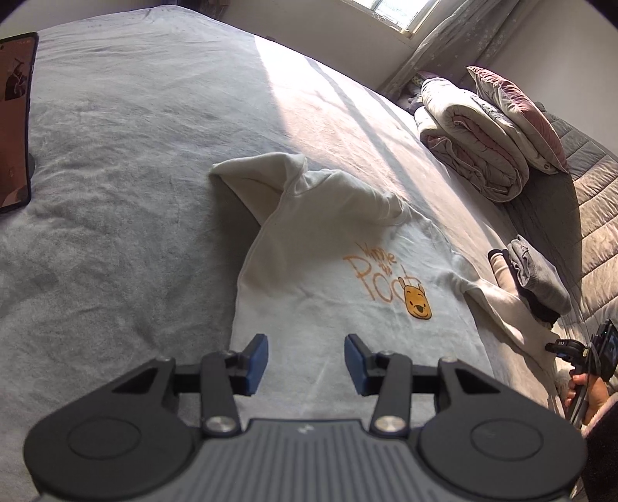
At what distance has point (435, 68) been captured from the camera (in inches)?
68.34

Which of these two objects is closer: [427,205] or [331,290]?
[331,290]

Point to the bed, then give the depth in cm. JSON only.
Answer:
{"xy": [115, 162], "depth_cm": 24.3}

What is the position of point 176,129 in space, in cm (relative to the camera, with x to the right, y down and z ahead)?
(-17.1, -19.0, 32.5)

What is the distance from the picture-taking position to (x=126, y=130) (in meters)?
0.275

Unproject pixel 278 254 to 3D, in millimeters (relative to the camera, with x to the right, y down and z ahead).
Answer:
(-24, -15, 261)

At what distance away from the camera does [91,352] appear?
0.146 metres

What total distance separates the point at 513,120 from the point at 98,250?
4.332 ft

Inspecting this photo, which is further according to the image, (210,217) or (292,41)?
(292,41)

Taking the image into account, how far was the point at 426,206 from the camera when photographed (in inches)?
21.90

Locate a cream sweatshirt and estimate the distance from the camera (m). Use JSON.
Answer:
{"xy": [331, 285], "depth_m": 0.282}

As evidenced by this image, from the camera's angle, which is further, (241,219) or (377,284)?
(377,284)

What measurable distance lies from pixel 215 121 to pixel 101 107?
0.591 feet

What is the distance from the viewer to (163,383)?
7.4 cm

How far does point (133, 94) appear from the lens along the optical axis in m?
0.329

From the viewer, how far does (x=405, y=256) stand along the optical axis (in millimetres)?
391

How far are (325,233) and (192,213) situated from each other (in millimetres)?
136

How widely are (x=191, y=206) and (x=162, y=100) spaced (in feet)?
0.800

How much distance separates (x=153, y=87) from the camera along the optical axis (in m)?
0.363
